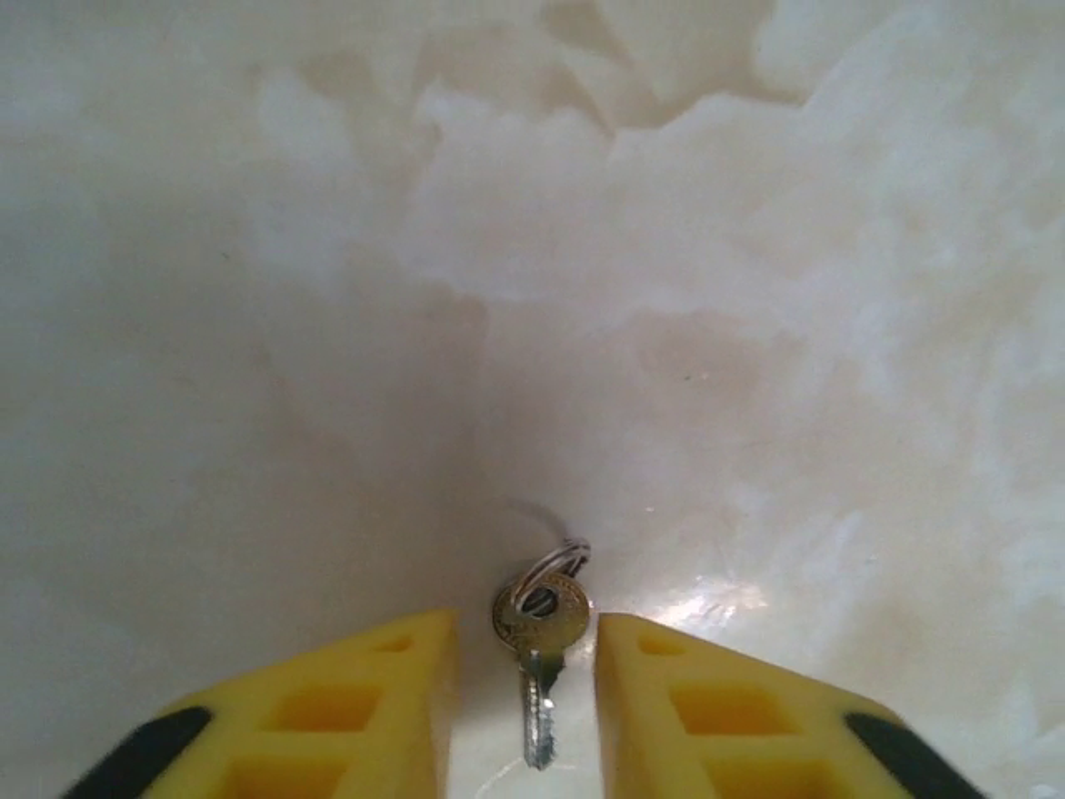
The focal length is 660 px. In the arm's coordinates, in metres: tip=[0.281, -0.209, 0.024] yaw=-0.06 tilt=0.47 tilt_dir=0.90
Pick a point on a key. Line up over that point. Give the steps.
Key: pixel (541, 636)
Where the gripper would land: (510, 619)
Gap right in the picture ≈ 0.005 m
Gap up in the picture ≈ -0.004 m
Picture right, in the arm's axes = (cos(yaw), sin(yaw)) = (cos(-0.06), sin(-0.06)) = (0.998, -0.060)
Picture up, in the arm's axes = (-sin(yaw), cos(yaw)) = (0.060, 0.998)
Move = gap right × picture right + gap up × picture up = 0.005 × (0.998, -0.060) + (-0.004) × (0.060, 0.998) = (0.005, -0.004) m
New position = tip + move = (0.281, -0.209) + (0.005, -0.004) = (0.286, -0.213) m
Distance to move = √(0.005² + (-0.004)²) = 0.006 m
Already lined up (within 0.02 m)? 0.006 < 0.02, so yes
